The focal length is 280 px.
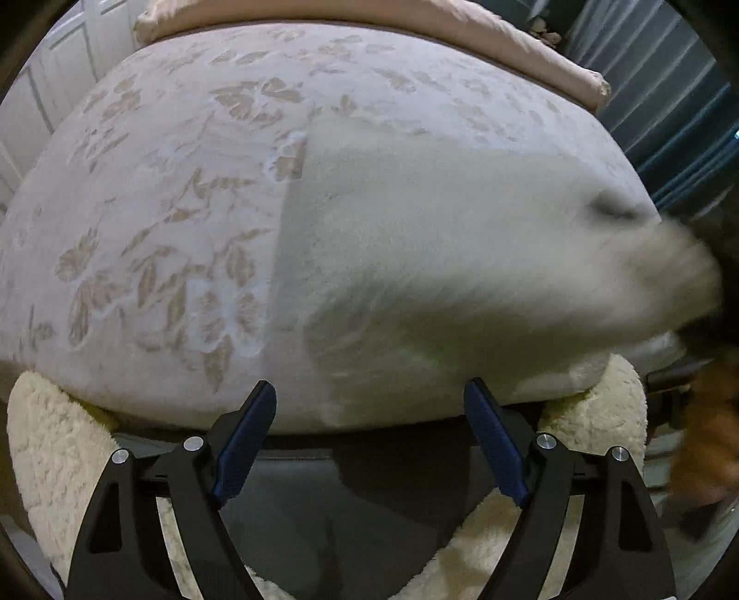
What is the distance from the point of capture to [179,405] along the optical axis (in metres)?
0.16

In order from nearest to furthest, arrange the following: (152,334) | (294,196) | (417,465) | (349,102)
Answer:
(152,334) < (417,465) < (294,196) < (349,102)

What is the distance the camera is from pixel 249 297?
19.6 cm

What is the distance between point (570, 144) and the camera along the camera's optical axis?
448mm

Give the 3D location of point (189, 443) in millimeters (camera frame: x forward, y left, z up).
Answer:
(65, 54, -39)

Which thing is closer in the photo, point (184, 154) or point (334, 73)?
point (184, 154)

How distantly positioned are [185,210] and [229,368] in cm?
14.9

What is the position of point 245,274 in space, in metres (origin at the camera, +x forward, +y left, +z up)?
(0.200, 0.097, 0.028)

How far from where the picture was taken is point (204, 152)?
0.755ft

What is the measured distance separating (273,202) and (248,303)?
0.09 metres

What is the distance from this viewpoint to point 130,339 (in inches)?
6.37

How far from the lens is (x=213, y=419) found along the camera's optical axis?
0.551ft

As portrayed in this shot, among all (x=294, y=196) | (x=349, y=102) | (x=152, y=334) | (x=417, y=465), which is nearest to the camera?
(x=152, y=334)

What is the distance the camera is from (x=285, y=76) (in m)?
0.31

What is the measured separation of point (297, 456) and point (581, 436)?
252 mm

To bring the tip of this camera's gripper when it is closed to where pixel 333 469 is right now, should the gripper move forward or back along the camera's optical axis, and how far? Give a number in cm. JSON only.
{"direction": "forward", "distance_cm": 5.7}

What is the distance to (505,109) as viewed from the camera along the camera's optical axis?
1.344 feet

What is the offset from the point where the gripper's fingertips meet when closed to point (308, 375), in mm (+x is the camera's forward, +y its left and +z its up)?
(59, 44, -9)

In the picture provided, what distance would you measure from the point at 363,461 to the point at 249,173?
27.2 cm

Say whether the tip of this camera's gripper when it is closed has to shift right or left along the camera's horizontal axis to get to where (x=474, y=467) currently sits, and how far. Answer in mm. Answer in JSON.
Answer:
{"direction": "right", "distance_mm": 88}

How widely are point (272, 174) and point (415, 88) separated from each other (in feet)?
1.00

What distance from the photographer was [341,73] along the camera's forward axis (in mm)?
333

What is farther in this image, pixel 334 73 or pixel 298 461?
pixel 334 73

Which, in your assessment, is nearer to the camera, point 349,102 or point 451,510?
point 451,510

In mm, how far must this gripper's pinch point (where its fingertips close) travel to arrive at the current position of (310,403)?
73

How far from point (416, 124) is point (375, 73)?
0.534ft

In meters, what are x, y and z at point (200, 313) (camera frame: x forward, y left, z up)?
(0.184, 0.127, -0.001)
